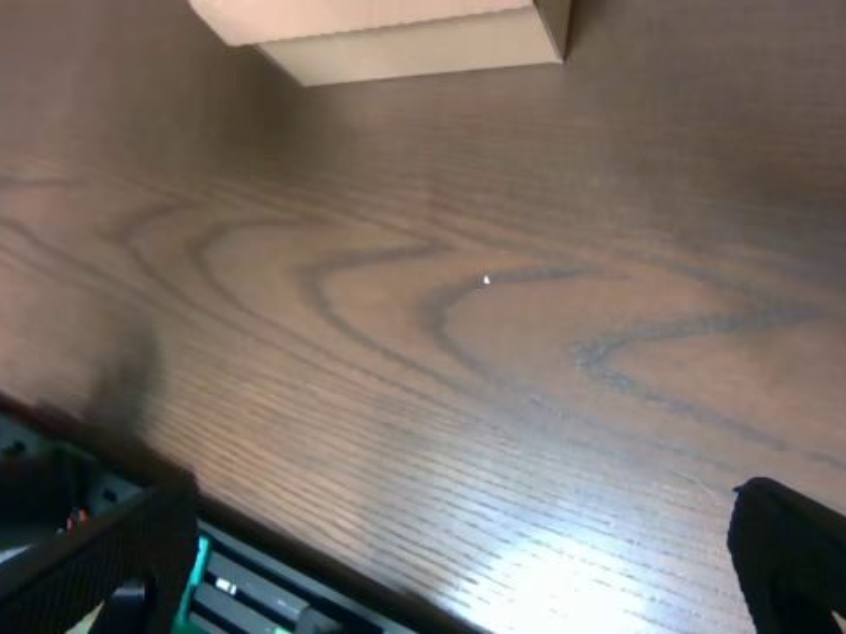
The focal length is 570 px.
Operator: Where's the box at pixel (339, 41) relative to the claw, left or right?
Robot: Left.
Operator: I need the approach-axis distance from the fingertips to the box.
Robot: 0.317 metres.
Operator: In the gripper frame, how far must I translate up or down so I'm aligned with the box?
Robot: Up by 0.079 metres.
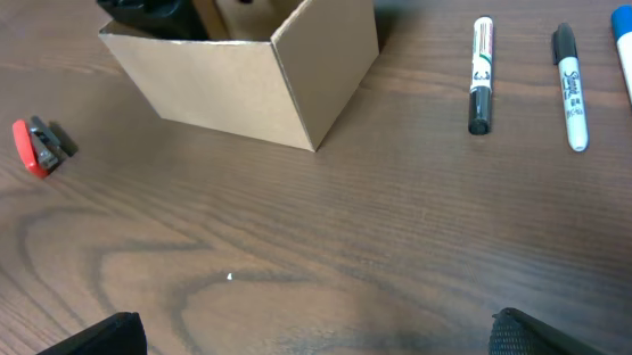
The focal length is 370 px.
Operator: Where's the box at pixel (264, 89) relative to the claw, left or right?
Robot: Left.
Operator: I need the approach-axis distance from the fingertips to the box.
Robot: 0.196 metres.
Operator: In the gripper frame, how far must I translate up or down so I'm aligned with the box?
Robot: Up by 0.036 metres.
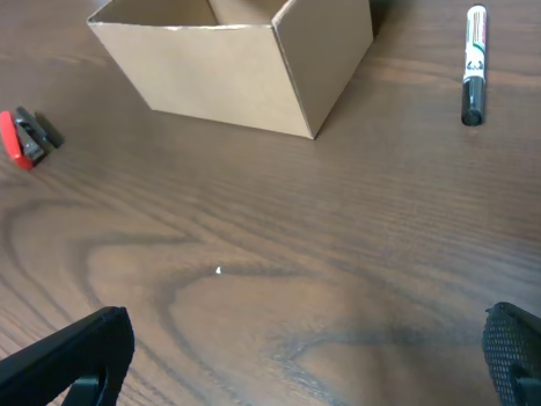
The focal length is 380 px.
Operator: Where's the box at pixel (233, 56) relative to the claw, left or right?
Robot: Left.
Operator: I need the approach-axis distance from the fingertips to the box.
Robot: 0.192 metres.
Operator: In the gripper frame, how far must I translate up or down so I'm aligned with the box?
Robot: Up by 0.052 metres.
